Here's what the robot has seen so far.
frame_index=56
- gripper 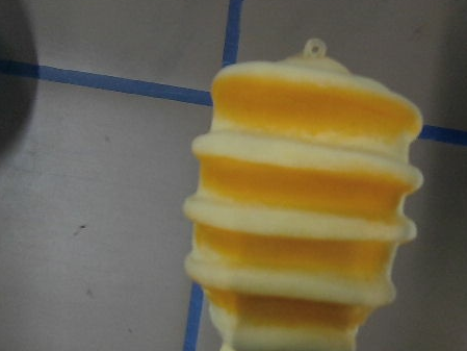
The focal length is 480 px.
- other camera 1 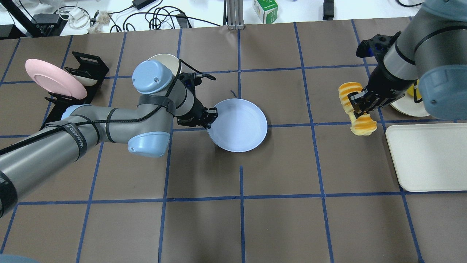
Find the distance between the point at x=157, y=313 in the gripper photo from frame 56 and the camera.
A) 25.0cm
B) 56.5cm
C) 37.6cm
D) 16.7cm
C
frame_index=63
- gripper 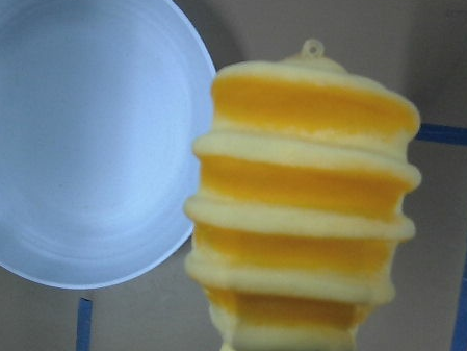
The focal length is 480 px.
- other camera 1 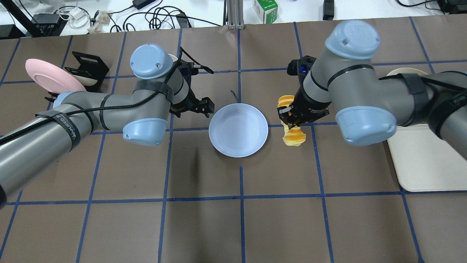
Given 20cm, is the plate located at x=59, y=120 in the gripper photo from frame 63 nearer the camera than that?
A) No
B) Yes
A
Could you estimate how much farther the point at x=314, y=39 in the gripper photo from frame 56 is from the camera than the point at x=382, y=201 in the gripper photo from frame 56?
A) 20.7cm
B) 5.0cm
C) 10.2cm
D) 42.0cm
A
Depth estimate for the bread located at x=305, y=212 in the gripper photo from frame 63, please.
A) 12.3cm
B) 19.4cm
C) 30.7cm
A
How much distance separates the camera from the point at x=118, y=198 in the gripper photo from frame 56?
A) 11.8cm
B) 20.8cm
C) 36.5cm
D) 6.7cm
C
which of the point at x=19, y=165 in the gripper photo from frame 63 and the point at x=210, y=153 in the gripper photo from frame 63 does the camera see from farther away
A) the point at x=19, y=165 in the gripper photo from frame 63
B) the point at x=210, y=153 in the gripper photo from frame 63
A
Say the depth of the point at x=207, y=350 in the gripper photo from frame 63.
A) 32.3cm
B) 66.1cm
A
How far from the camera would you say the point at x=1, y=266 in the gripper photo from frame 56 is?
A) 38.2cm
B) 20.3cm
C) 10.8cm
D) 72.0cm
A
